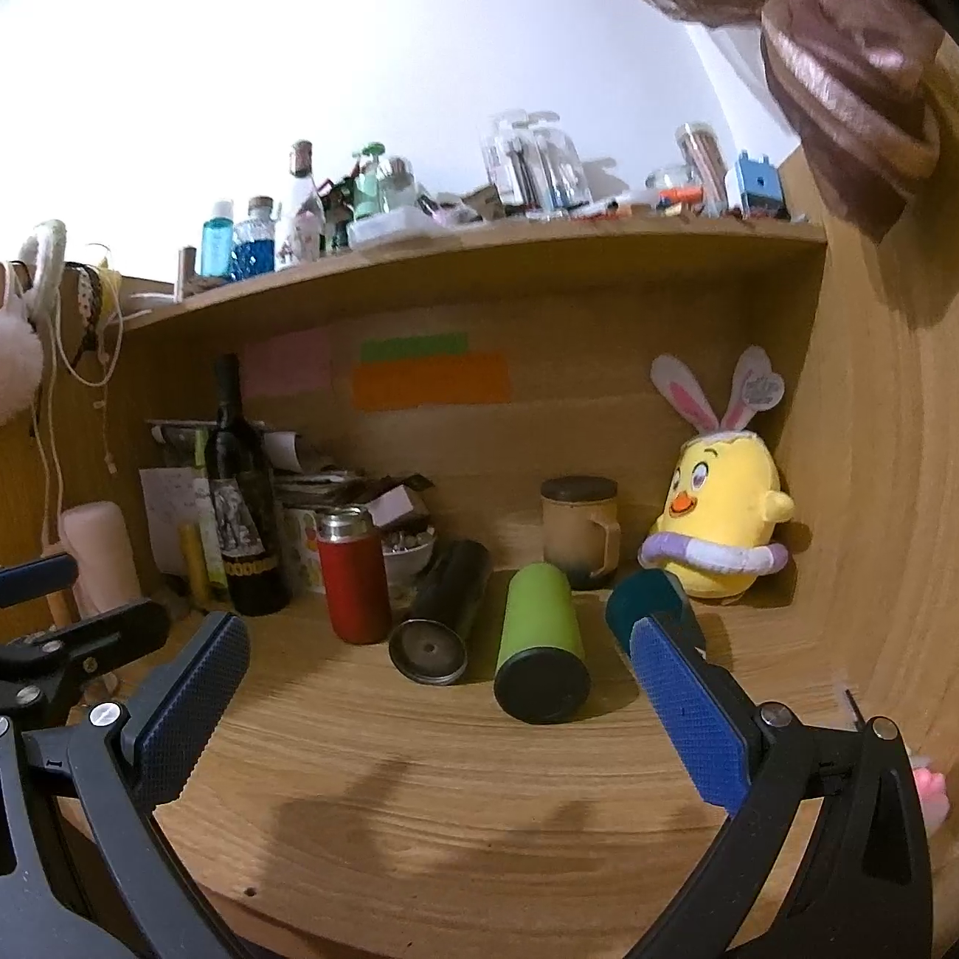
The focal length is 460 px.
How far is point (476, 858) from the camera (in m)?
0.181
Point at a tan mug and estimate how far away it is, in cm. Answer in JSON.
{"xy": [579, 528], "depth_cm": 47.1}
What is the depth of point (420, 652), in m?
0.355
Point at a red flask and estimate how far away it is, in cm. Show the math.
Position in the image: (353, 571)
Opposite edges: (322, 581), (386, 571)
Span in pixels = sqrt((386 - 322)^2 + (581 - 571)^2) = 65 px
Real span ≈ 6.1 cm
Depth = focal length * real span / span in pixels = 460 * 6.1 / 65 = 43.2 cm
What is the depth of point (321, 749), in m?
0.275
